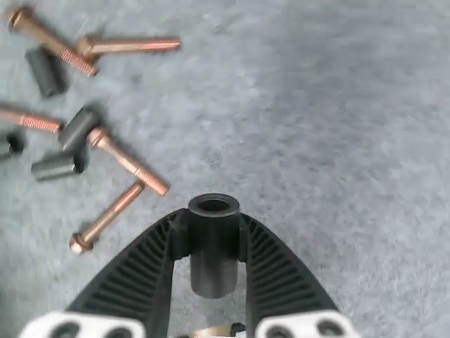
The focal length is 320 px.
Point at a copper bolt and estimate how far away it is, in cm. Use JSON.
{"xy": [99, 139], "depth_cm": 24.6}
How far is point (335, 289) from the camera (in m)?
0.280
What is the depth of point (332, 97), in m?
0.259
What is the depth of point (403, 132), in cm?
26.4
